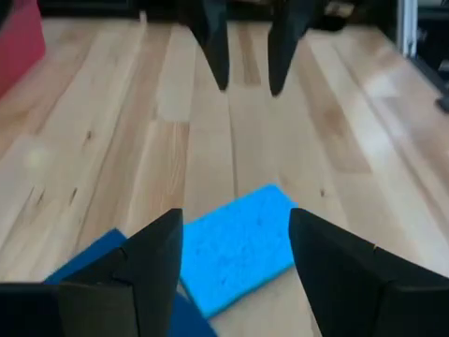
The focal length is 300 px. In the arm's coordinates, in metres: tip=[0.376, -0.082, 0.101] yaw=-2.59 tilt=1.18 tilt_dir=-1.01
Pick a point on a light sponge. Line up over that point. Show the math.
Light sponge: at (237, 245)
Spot straight below the gripper: (229, 335)
Offset right in the image ≈ 0.007 m
Offset up in the image ≈ 0.053 m
Image right, in the arm's axes = (cos(yaw), sin(yaw)) = (cos(-2.59), sin(-2.59)) = (-0.852, -0.524)
Image up, in the arm's axes = (-sin(yaw), cos(yaw)) = (0.524, -0.852)
Move = offset right * image right + offset up * image up = 0.007 * (-0.852, -0.524) + 0.053 * (0.524, -0.852) = (0.022, -0.049) m
Goal = tip + move = (0.376, -0.082) + (0.022, -0.049) = (0.398, -0.131) m
Length of the move = sqrt(0.022^2 + (-0.049)^2) = 0.054 m
Already lined up (within 0.02 m)? 0.054 >= 0.02, so no
